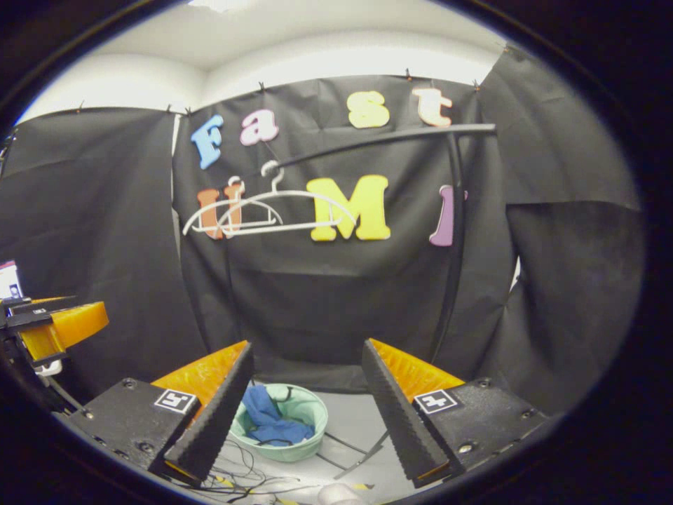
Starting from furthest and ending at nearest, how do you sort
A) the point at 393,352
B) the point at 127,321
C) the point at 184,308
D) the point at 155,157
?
the point at 184,308, the point at 155,157, the point at 127,321, the point at 393,352

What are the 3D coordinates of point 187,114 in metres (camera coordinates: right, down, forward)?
(-0.900, -1.022, 0.922)

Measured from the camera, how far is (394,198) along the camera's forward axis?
912mm

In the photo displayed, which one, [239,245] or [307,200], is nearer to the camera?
[307,200]

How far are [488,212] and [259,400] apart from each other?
50.79 inches

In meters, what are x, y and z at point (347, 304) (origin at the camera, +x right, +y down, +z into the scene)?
(0.057, 0.290, 1.075)

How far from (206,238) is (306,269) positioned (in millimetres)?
610

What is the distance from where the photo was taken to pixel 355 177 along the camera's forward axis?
3.022 ft

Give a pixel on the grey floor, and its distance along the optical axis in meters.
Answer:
(362, 421), 0.913 meters

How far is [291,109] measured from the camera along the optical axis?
0.90 m

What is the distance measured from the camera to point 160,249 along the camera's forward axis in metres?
0.95

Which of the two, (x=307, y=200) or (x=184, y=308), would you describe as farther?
(x=184, y=308)

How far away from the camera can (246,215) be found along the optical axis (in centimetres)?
103.0

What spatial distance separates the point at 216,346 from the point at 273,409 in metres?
0.84

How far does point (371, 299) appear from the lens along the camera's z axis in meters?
1.05

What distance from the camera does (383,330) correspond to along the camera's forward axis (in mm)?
1097

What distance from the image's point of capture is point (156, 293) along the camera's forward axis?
91.0 cm

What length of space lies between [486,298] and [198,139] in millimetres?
1810

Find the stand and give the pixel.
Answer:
(364, 457)
